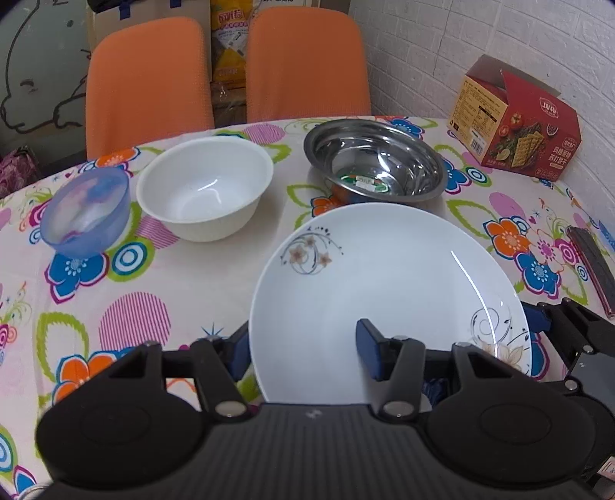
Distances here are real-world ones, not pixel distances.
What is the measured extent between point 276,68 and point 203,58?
20.3 cm

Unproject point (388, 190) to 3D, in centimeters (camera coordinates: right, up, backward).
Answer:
(7.5, 6.9, -29.0)

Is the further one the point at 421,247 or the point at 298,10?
the point at 298,10

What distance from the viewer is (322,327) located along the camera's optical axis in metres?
0.16

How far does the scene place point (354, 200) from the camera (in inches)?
9.53

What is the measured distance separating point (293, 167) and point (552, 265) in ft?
1.10

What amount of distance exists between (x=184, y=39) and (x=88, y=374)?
0.73 metres

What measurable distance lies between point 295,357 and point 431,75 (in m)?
0.85

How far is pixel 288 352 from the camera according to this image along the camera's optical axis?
14.0cm

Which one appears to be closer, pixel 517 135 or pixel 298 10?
pixel 517 135

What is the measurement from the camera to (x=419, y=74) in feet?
2.31

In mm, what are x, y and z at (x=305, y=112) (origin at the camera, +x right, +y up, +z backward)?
(-35, 411, -753)

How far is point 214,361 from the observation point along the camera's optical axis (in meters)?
0.08

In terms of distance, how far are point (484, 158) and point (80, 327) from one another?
1.706ft

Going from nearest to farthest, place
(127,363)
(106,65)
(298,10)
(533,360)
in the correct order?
1. (127,363)
2. (533,360)
3. (106,65)
4. (298,10)

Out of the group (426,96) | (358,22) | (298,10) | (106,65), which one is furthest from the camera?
(358,22)

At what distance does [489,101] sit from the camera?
1.040 feet

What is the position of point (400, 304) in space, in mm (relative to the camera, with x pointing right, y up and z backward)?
(53, -31, -176)

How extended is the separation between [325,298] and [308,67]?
0.75 metres

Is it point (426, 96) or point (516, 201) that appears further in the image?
point (426, 96)

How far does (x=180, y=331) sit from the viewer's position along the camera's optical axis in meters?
0.18

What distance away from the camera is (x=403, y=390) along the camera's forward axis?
69mm

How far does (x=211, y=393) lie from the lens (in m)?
0.07
